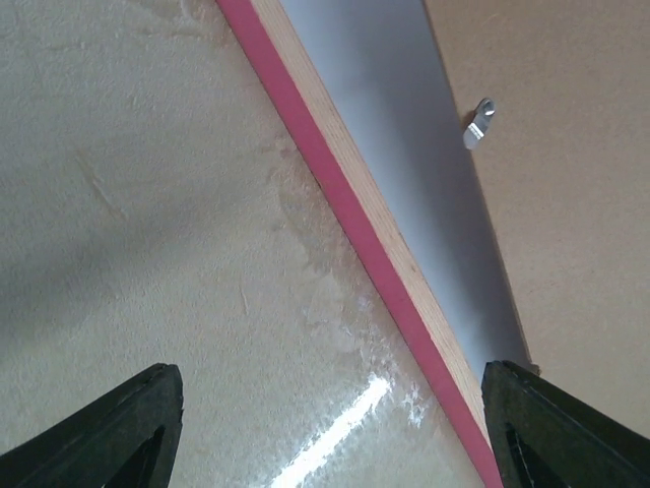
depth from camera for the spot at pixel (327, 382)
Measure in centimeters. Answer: About 17.6 centimeters
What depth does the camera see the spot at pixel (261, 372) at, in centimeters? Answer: About 15.9 centimeters
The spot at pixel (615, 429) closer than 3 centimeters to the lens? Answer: No
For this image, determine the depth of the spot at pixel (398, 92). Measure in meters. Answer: About 0.225 meters
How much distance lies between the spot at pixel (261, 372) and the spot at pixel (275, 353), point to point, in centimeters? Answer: About 0.9 centimeters
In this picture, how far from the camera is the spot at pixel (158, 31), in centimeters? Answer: About 15.3 centimeters
